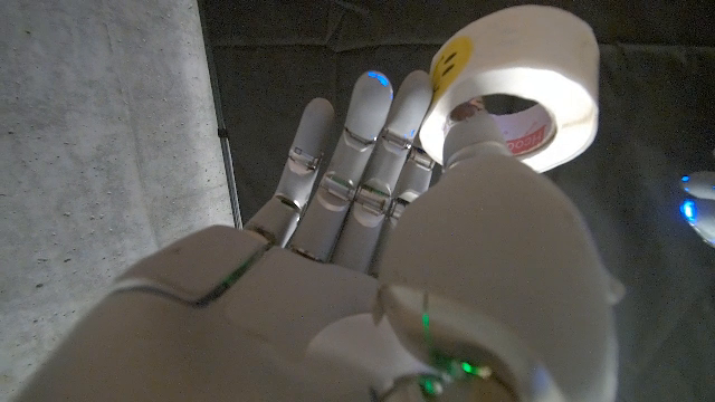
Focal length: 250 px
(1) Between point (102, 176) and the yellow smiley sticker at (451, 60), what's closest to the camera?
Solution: yellow smiley sticker at (451, 60)
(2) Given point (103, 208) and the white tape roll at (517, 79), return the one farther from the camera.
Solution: point (103, 208)
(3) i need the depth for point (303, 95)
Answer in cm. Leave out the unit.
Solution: 63.5
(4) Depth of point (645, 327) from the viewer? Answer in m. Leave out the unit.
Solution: 0.516
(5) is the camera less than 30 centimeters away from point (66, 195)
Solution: no
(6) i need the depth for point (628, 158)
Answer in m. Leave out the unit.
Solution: 0.446
